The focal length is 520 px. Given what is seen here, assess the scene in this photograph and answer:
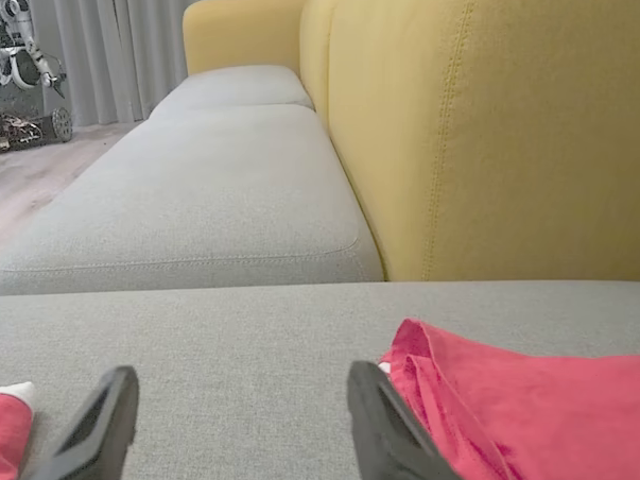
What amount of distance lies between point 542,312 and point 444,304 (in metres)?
0.078

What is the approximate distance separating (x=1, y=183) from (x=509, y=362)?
8.703 ft

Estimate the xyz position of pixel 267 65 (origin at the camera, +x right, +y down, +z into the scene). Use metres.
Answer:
(-0.271, -0.854, 2.784)

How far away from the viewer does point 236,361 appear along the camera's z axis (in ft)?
1.224

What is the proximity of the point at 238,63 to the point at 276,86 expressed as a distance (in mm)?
878

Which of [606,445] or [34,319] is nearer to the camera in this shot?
[606,445]

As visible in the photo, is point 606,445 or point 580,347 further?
point 580,347

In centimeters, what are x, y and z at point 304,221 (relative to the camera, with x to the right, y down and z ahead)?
(-2.4, -2.4, 75.0)

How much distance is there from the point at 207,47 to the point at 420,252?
253.4 centimetres

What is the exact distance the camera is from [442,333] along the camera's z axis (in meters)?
0.325

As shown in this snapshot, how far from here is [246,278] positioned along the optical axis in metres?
0.677

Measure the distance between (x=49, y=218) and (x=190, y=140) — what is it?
0.458m

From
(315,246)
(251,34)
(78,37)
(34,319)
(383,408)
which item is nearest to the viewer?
(383,408)

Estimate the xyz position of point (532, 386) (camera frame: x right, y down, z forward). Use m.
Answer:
(0.116, 0.081, 0.298)

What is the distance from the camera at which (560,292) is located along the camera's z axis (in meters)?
0.512

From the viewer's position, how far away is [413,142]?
65.0 cm

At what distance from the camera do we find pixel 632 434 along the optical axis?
0.265m

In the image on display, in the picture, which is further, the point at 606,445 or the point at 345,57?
the point at 345,57

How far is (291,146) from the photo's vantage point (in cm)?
110.9

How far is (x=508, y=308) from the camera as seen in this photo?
1.531 ft

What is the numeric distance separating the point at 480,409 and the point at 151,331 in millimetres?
265

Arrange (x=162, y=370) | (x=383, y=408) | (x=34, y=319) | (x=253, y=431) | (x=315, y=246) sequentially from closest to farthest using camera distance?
(x=383, y=408)
(x=253, y=431)
(x=162, y=370)
(x=34, y=319)
(x=315, y=246)

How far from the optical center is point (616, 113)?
58.9 cm
